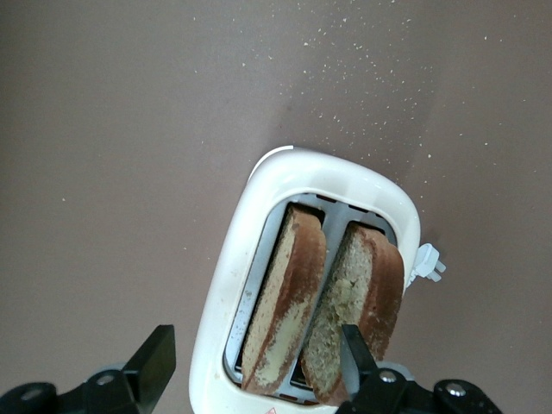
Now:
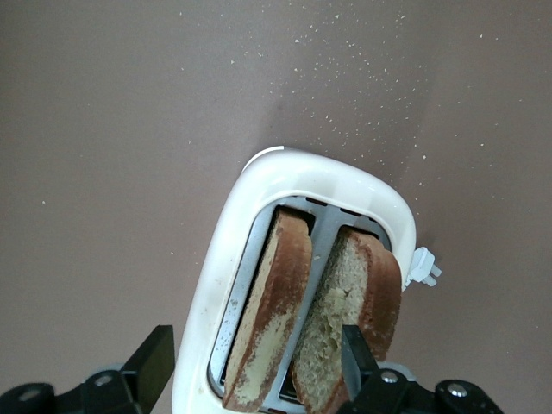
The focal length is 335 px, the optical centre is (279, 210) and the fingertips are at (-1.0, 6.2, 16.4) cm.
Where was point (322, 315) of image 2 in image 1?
[329, 305]
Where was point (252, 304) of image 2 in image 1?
[269, 295]
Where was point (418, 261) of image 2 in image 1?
[423, 257]
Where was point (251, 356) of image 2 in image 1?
[271, 341]
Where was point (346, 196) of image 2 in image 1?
[354, 193]
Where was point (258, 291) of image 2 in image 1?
[275, 282]
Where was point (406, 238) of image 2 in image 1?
[410, 233]
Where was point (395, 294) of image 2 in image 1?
[397, 284]
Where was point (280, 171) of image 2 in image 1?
[292, 170]
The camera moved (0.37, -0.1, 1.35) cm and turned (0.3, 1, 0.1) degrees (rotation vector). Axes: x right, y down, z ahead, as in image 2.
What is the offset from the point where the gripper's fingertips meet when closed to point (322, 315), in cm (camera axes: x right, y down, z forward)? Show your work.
In image 1: (329, 305)
Lens distortion: small
Corrected for the turn = (329, 305) rotated by (-0.3, -1, -0.1) degrees = (323, 307)
Shift in y = 307 - 315 = -8 px, too small to triangulate
Estimated depth ≈ 19.7 cm
Right of the camera = (x - centre x) · depth / focal length = (322 - 279) · 19.7 / 335 = 2.5 cm
Down from the camera = (y - centre y) · depth / focal length = (315 - 210) · 19.7 / 335 = 6.2 cm
Offset = (right, down, depth) - fingertips = (2.5, 6.2, 19.7) - (-1.0, 6.2, 16.4) = (3.5, 0.0, 3.3) cm
Would closing now pinch that exact spot? no
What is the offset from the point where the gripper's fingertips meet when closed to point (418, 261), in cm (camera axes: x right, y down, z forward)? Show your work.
In image 1: (423, 257)
Lens distortion: small
Corrected for the turn = (423, 257) rotated by (-0.3, -1, -0.1) degrees = (416, 258)
Shift in y = 258 - 261 = -3 px, too small to triangulate
Estimated depth ≈ 35.8 cm
Right of the camera ≈ 15.0 cm
Down from the camera ≈ 5.5 cm
Offset = (right, down, depth) - fingertips = (15.0, 5.5, 35.8) - (-1.0, 6.2, 16.4) = (16.0, -0.7, 19.4) cm
Would closing now pinch that exact spot? no
